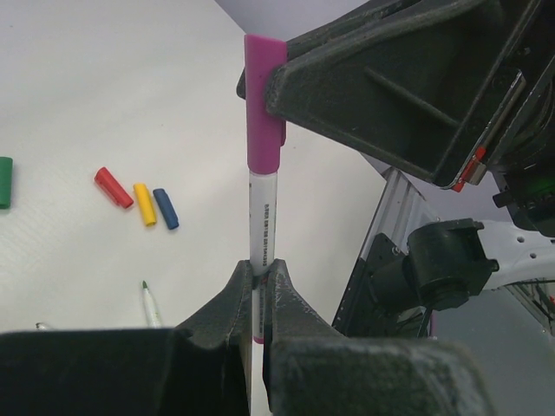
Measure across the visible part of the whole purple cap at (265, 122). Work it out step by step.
Actual size ≈ 4.1 cm
Edge pixels: (265, 37), (265, 175)
Size in the image = 175 - 37 = 138 px
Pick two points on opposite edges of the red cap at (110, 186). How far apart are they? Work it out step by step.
Actual size ≈ 4.2 cm
Edge pixels: (97, 171), (128, 206)
Size in the image = sqrt((128 - 97)^2 + (206 - 171)^2) = 47 px
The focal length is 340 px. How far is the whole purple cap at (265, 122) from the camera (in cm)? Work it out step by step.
Depth = focal length * actual size / size in the image = 340 * 4.1 / 138 = 10.1 cm
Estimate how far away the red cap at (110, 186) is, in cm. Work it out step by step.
Depth = focal length * actual size / size in the image = 340 * 4.2 / 47 = 30.4 cm
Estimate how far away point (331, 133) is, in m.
0.111
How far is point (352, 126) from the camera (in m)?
0.115
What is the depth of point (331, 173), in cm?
53.6
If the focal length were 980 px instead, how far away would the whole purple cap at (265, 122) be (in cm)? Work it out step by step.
Depth = focal length * actual size / size in the image = 980 * 4.1 / 138 = 29.1 cm
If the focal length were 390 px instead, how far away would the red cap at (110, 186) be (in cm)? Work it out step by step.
Depth = focal length * actual size / size in the image = 390 * 4.2 / 47 = 34.9 cm
